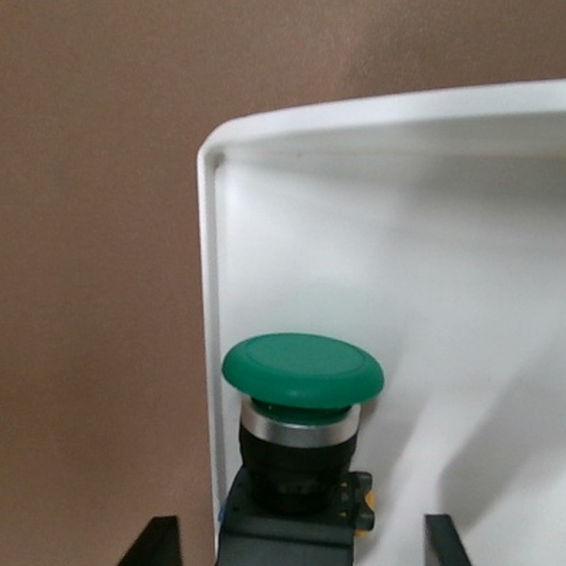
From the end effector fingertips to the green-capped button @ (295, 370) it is 65 millimetres.
